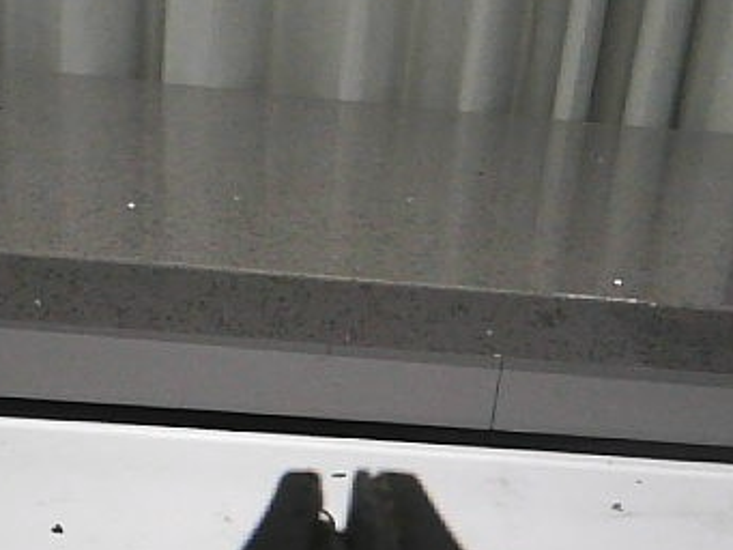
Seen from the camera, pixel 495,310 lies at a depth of 575 millimetres.
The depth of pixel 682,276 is 634 millimetres.
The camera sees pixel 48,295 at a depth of 567 millimetres.
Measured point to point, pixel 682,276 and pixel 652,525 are 166 millimetres apart.
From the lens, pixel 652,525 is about 536 millimetres away.
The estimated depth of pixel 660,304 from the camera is 579 millimetres.
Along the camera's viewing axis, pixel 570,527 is 526 millimetres out.
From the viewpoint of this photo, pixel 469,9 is 1161 millimetres away.
